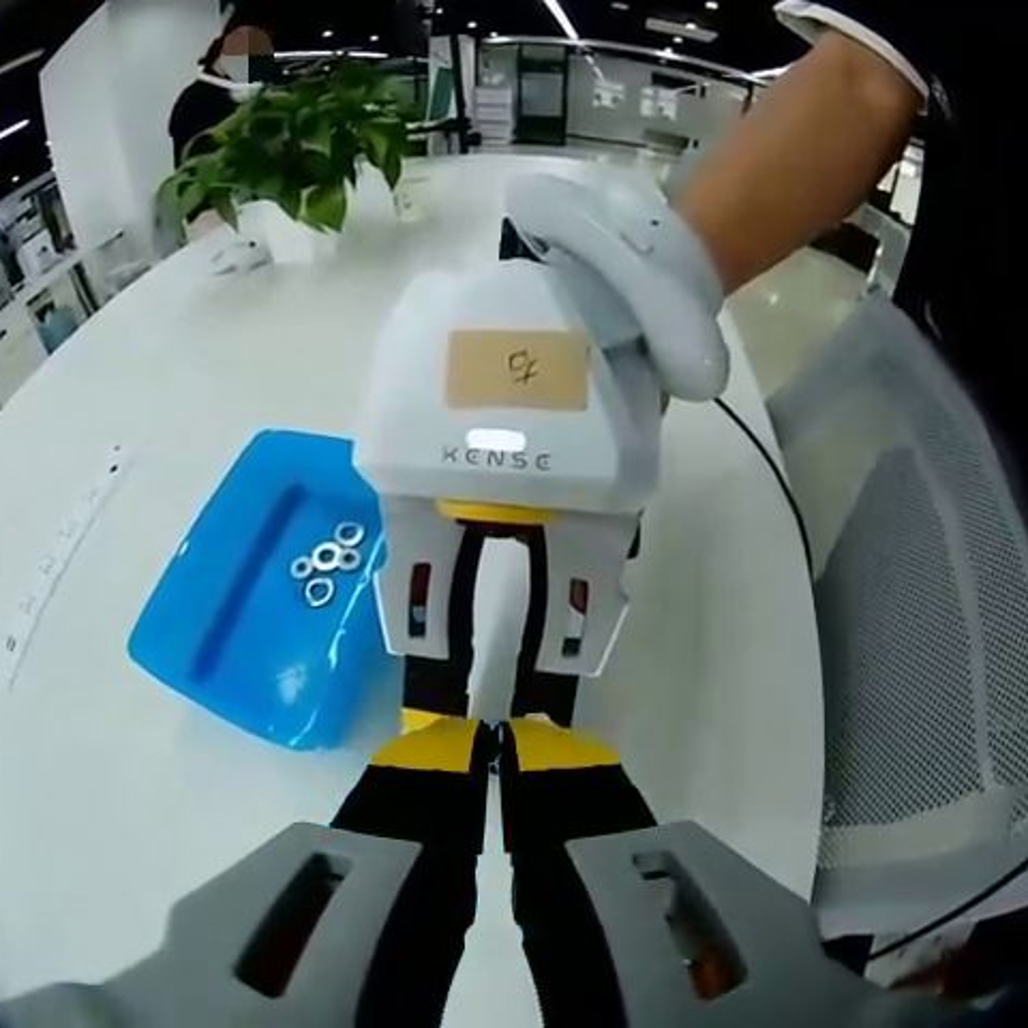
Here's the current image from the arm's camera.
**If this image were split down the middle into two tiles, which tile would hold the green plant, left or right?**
left

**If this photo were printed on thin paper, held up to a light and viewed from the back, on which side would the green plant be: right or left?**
right

